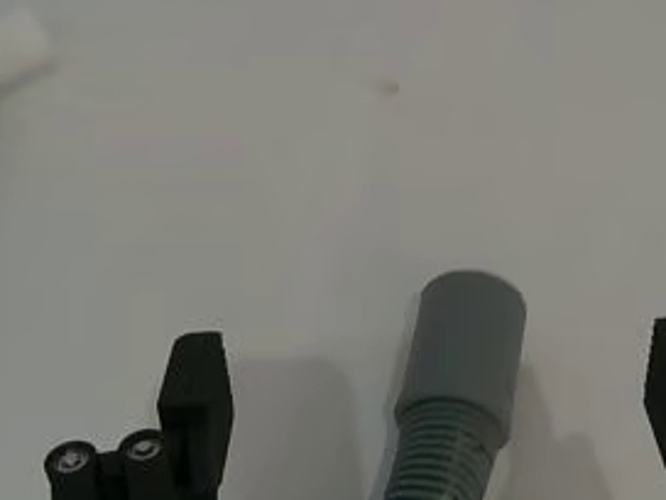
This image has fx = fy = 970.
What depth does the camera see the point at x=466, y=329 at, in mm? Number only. 235
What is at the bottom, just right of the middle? It's the end of a grey ribbed hose with a smooth cuff.
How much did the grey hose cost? Can't tell from the photo.
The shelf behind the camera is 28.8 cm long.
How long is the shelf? 28.8 cm.
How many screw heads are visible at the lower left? Two.
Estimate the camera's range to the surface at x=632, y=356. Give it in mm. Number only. 263
